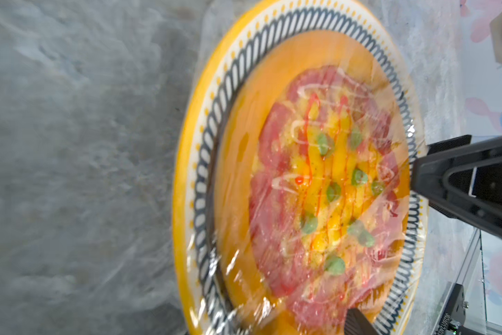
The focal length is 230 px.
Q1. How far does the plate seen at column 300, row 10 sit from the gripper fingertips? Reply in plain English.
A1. The fingertips are 5.0 in from the plate.

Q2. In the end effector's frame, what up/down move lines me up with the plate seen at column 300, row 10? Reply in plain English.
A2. Move the gripper 4.2 in up.

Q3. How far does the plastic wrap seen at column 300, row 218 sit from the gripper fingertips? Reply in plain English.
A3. The fingertips are 1.7 in from the plastic wrap.

